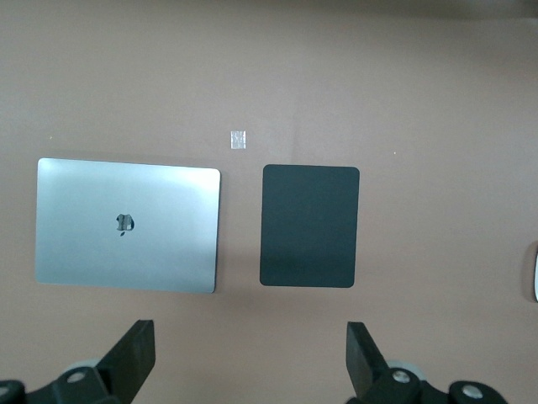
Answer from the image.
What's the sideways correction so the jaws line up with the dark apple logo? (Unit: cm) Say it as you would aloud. Twenty-three centimetres to the left
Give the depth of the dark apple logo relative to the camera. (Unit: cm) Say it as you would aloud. Fifty-four centimetres
